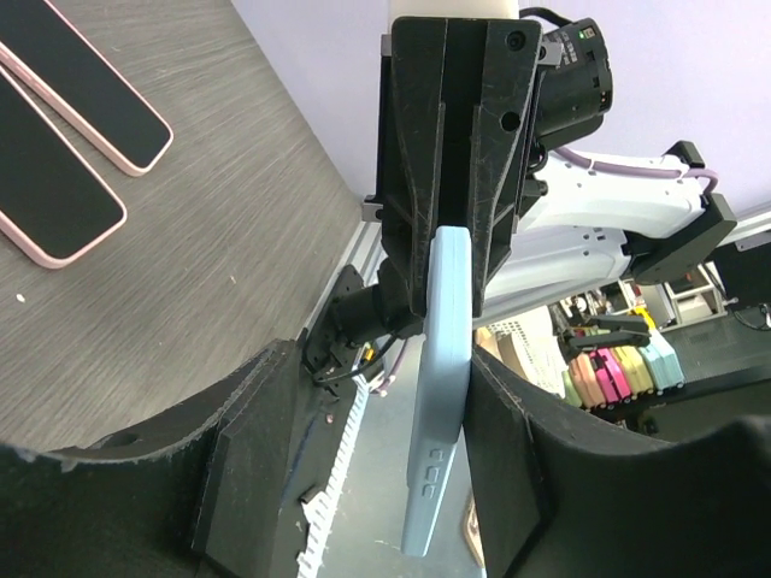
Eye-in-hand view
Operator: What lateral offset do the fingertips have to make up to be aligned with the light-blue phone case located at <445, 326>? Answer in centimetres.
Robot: 1.9 centimetres to the right.
